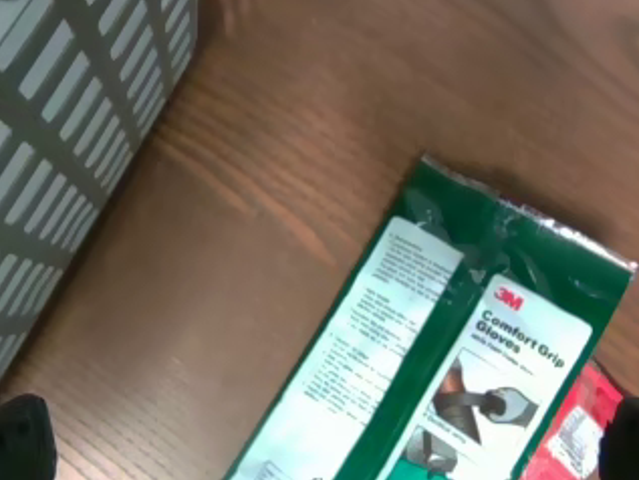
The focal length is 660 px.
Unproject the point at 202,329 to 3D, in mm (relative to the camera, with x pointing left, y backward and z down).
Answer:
(70, -395, 53)

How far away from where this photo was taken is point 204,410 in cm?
38.9

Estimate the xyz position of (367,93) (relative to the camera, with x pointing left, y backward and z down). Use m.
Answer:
(-0.032, -0.427, -0.096)

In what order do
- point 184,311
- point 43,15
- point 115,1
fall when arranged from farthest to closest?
point 184,311 > point 115,1 > point 43,15

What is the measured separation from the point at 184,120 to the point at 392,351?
0.192 metres

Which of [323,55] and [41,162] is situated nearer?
[41,162]

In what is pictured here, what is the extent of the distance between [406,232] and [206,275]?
4.85 inches

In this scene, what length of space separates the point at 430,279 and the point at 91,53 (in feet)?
0.728

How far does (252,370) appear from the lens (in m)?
0.394

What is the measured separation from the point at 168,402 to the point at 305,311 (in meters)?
0.096

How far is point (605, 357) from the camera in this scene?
41.1 cm

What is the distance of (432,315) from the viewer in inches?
14.61

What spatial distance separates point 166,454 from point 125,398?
40 millimetres

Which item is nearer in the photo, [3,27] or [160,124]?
[3,27]

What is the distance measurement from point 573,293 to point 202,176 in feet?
0.751

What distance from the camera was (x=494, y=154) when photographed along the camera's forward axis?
1.401 ft

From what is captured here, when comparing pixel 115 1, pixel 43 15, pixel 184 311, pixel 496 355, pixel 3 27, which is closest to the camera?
pixel 3 27

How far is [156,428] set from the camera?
0.385m

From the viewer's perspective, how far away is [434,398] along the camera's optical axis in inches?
14.04

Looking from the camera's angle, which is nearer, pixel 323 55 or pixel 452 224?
pixel 452 224

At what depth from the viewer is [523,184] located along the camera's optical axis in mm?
425

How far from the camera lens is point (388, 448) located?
0.357 meters

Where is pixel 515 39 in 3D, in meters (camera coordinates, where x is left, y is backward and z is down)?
(-0.134, -0.441, -0.138)
